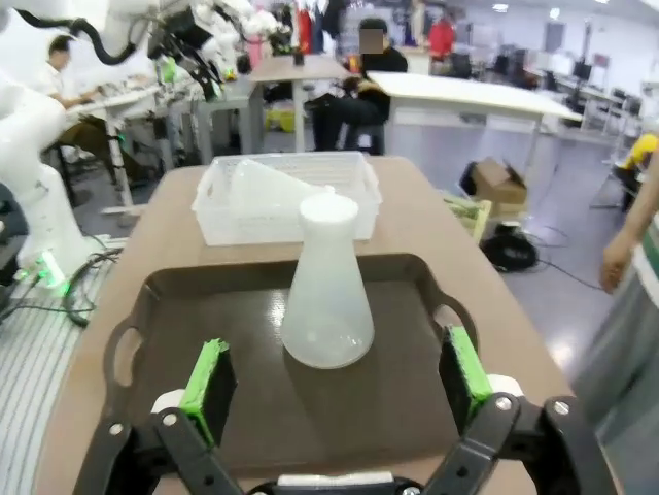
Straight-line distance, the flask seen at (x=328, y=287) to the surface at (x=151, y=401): 23 centimetres.
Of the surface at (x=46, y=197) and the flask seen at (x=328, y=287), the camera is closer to the flask seen at (x=328, y=287).
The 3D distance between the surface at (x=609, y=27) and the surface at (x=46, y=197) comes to 636 centimetres.
